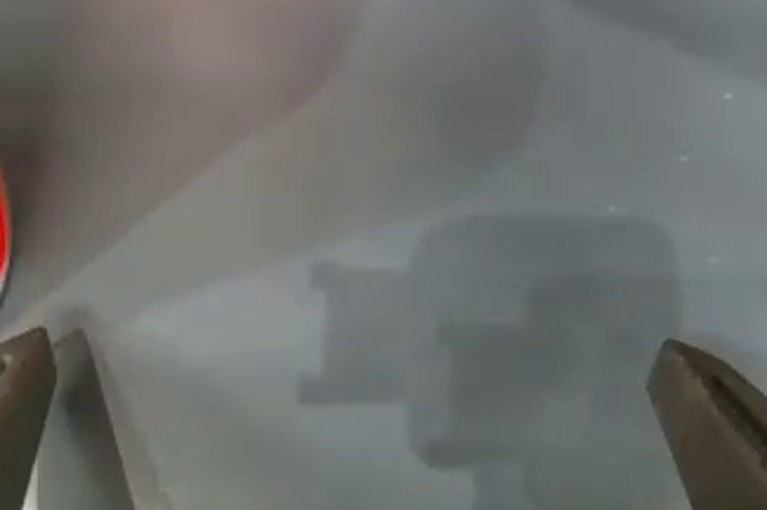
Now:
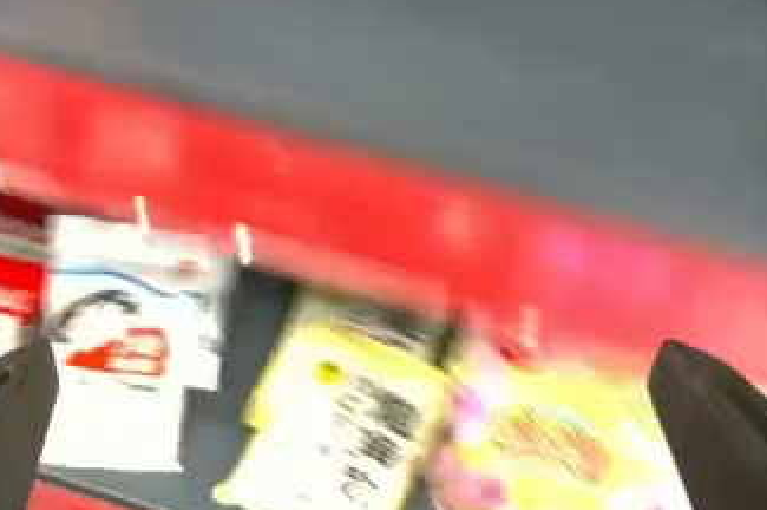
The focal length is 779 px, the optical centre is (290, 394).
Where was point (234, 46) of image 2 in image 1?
out of view
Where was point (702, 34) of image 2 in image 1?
out of view
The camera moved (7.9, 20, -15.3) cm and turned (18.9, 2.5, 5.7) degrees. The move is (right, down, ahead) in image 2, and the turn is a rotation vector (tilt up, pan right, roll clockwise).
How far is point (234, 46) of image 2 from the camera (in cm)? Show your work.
Match in image 1: out of view, so can't triangulate
Depth by eye ~ 26.4 cm
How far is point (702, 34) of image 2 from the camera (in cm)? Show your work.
Match in image 1: out of view, so can't triangulate
Depth by eye ~ 29.1 cm
